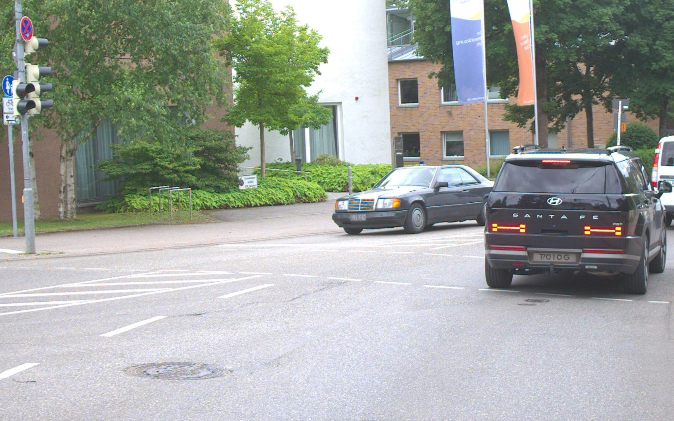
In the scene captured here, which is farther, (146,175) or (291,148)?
(291,148)

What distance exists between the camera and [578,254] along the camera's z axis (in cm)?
1485

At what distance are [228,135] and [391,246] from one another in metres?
14.3

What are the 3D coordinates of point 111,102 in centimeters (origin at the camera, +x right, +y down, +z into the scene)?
(-489, -233, 2953)

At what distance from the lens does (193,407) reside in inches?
351

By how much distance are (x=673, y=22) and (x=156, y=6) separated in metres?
25.9

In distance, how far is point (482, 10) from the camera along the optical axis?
4695cm

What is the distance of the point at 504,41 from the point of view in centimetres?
4918

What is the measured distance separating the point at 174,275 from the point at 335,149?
32382 mm

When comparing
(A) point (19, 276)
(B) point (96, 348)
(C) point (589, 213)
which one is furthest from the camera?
(A) point (19, 276)

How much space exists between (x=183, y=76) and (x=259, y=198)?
8.01 meters

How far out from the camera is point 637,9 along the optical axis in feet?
168

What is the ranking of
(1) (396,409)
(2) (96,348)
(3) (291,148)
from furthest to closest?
1. (3) (291,148)
2. (2) (96,348)
3. (1) (396,409)

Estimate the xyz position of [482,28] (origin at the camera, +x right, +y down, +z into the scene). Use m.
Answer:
(5.03, -6.26, 47.04)

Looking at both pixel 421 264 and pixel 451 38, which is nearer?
pixel 421 264

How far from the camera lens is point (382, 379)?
10.2 m

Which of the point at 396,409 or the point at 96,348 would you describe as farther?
the point at 96,348

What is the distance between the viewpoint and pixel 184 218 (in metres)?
32.1

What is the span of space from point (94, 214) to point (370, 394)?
2607 centimetres

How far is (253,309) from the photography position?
14467mm

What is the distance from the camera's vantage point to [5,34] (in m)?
30.7

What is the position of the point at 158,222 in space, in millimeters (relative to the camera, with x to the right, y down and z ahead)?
(-3974, 275, 30236)

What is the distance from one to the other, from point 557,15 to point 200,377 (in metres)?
41.1
